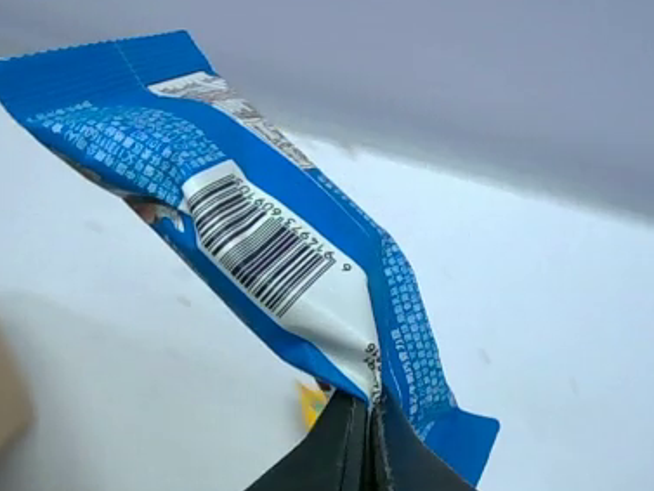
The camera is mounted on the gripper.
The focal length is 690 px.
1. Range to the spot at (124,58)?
16.5 cm.
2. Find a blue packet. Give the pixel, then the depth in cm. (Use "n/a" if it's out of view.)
(252,217), 14.9 cm
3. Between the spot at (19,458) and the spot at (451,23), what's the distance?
47.3 cm.
